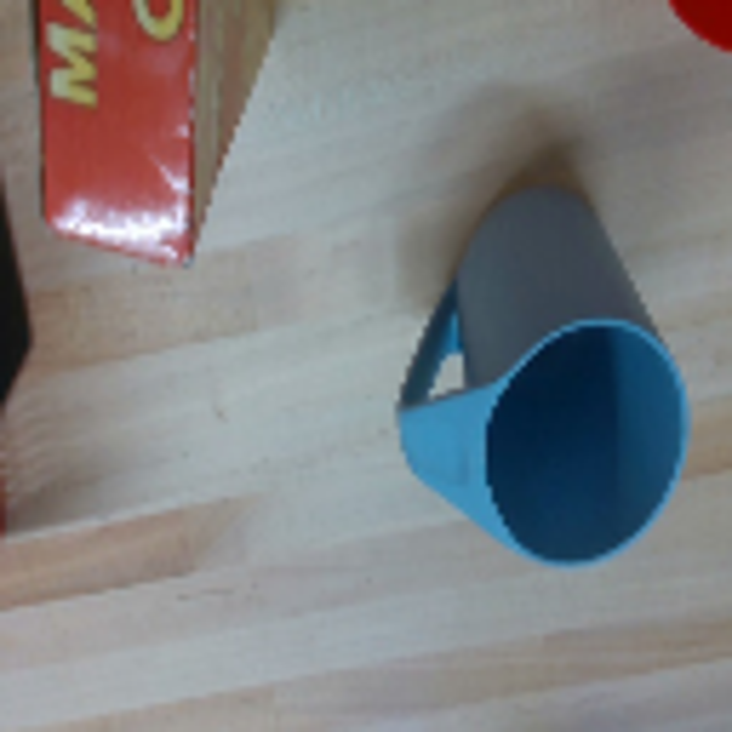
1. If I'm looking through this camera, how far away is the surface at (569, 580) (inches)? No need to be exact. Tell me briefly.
The depth of the surface at (569, 580) is 17 in.
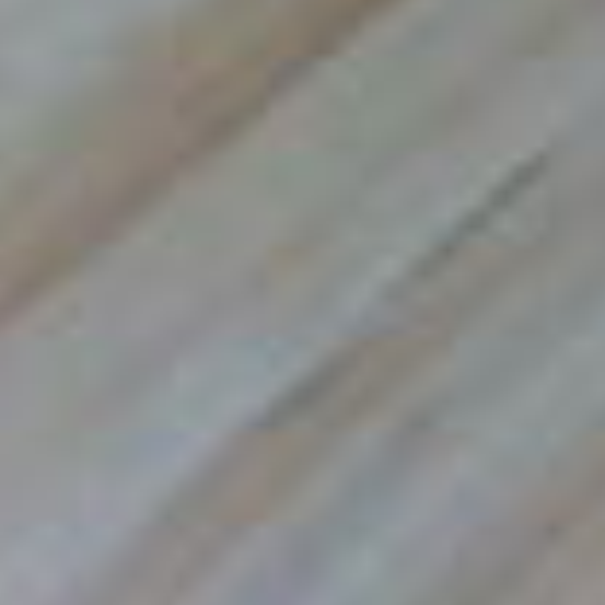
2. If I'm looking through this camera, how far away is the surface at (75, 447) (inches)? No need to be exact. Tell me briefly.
The depth of the surface at (75, 447) is 16 in.
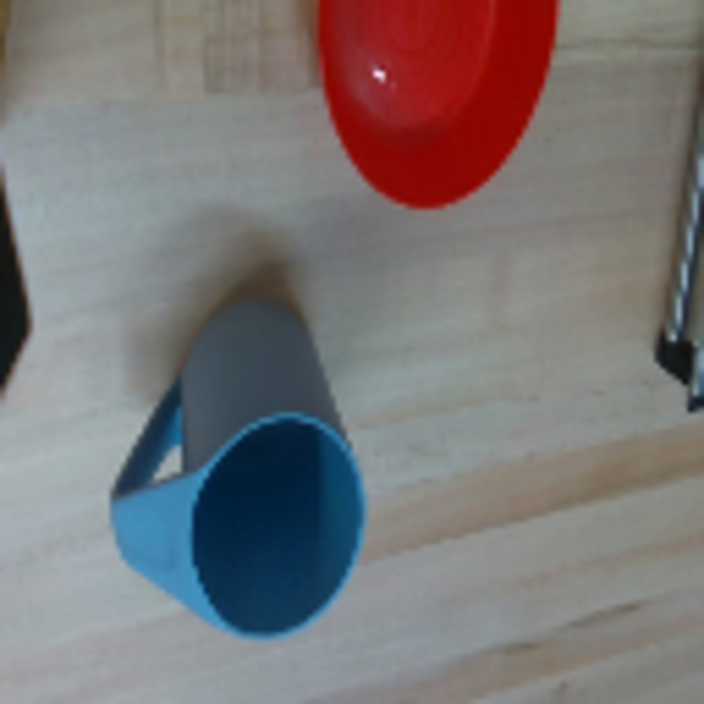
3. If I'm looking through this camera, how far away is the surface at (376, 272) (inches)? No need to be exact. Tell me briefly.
The depth of the surface at (376, 272) is 16 in.
